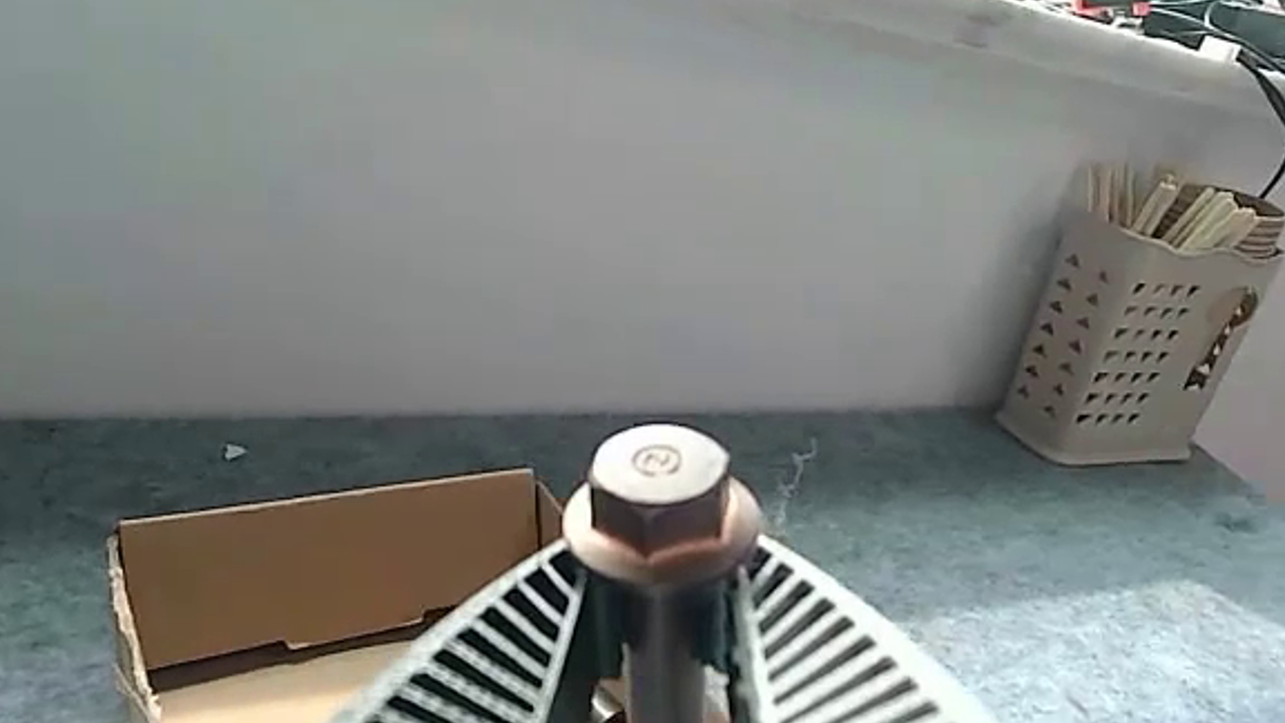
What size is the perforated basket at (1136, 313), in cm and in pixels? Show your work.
True span ≈ 15.0 cm
Edges: (1094, 461), (1171, 249)
Span in the image = sqrt((1171 - 1094)^2 + (461 - 249)^2) = 226 px
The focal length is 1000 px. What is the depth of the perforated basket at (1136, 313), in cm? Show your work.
Distance = focal length * true span / span in the image = 1000 * 15.0 / 226 = 66.4 cm
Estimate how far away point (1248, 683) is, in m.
0.493
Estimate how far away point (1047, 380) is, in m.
0.677
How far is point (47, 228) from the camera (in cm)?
41.7
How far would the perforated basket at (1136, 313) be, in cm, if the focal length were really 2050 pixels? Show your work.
Distance = focal length * true span / span in the image = 2050 * 15.0 / 226 = 136.1 cm
